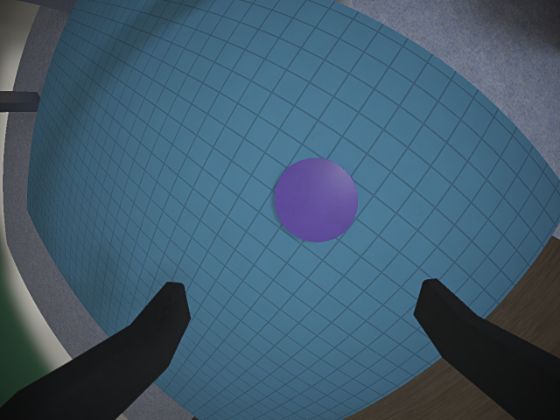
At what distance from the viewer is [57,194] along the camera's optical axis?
0.517 metres

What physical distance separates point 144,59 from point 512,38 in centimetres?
124.5

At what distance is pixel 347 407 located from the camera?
351mm

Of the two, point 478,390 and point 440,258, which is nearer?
point 440,258

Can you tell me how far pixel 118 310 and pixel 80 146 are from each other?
15.58 inches

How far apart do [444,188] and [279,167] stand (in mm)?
199

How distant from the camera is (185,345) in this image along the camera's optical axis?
438 mm

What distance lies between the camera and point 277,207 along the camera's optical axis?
313 mm

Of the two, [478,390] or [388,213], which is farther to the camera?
[478,390]

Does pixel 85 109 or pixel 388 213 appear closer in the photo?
pixel 388 213

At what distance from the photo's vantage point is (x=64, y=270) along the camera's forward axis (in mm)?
590

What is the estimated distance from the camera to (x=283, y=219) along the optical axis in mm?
314

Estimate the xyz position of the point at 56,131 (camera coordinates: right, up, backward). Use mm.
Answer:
(-599, 210, -476)

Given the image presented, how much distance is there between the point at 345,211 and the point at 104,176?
0.449 meters

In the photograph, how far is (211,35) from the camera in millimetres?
297

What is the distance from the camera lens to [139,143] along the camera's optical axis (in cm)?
37.3

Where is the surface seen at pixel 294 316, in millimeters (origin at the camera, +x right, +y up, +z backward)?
(21, -151, -342)
